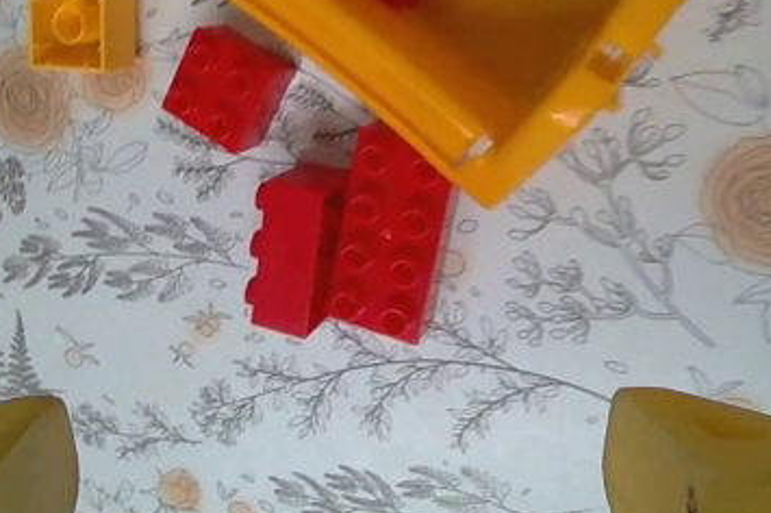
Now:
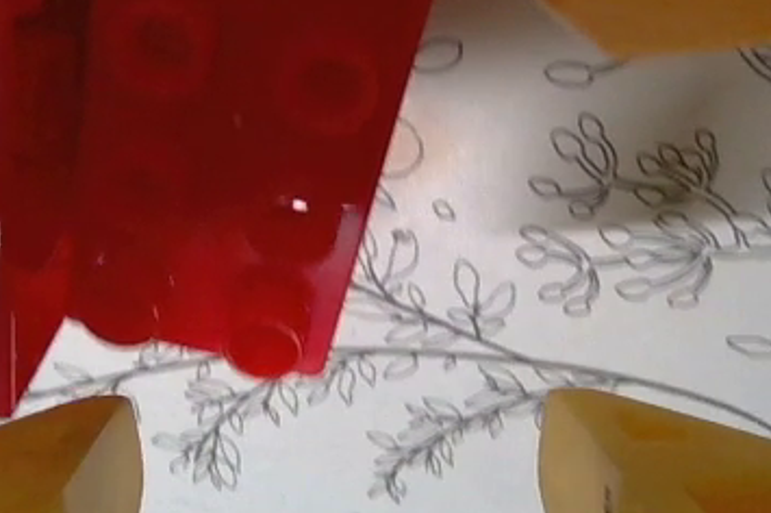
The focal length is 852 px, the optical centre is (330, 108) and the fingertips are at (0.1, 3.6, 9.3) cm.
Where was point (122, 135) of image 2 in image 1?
[351, 239]
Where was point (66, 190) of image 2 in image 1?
[332, 259]
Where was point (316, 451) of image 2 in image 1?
[425, 419]
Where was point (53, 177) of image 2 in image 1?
[328, 252]
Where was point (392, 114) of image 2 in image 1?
[436, 236]
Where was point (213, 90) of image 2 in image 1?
[380, 224]
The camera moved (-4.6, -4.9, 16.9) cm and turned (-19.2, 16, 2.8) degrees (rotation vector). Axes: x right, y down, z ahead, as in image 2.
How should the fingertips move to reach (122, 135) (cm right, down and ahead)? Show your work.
In image 1: (351, 239)
Lens distortion: small
With the camera's turn undone = (351, 239) rotated by (19.2, -16, -2.8) degrees = (105, -47)
Shift in y = -47 - 135 = -182 px
Pixels from centre = -47 - 108 = -155 px
Depth = (focal length * move down - pixels from centre * move ahead) / shift = (852 * (-4.9) - (-155) * 16.9) / (-182) = (-4174.8 - (-2619.5)) / (-182) = -1555.3 / (-182) = 8.5 cm
Right of the camera = (x - centre x) * depth / focal length = (122 - 330) * 8.5 / 852 = -2.1 cm
Down from the camera = (y - centre y) * depth / focal length = (135 - 108) * 8.5 / 852 = 0.3 cm
From the fingertips = (right, down, depth) - fingertips = (-2.1, 0.3, 8.5) - (0.1, 3.6, 9.3) = (-2.2, -3.3, -0.8) cm
Between the fingers? no
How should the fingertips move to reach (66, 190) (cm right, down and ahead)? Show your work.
In image 1: (332, 259)
Lens distortion: small
With the camera's turn undone = (332, 259) rotated by (19.2, -16, -2.8) degrees = (87, -25)
Shift in y = -25 - 190 = -215 px
Pixels from centre = -25 - 108 = -133 px
Depth = (focal length * move down - pixels from centre * move ahead) / shift = (852 * (-4.9) - (-133) * 16.9) / (-215) = (-4174.8 - (-2247.7)) / (-215) = -1927.1 / (-215) = 9.0 cm
Right of the camera = (x - centre x) * depth / focal length = (66 - 330) * 9.0 / 852 = -2.8 cm
Down from the camera = (y - centre y) * depth / focal length = (190 - 108) * 9.0 / 852 = 0.9 cm
From the fingertips = (right, down, depth) - fingertips = (-2.8, 0.9, 9.0) - (0.1, 3.6, 9.3) = (-2.9, -2.7, -0.3) cm
Between the fingers? no
